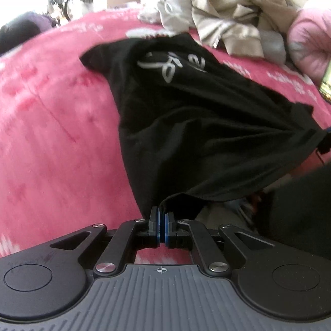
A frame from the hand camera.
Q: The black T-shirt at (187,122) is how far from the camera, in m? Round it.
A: About 0.24 m.
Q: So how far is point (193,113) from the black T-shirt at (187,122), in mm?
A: About 31 mm.
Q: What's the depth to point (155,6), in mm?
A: About 536 mm.
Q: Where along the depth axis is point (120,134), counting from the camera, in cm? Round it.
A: About 25 cm.
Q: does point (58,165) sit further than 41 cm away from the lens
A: No.
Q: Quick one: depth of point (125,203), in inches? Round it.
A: About 8 in.
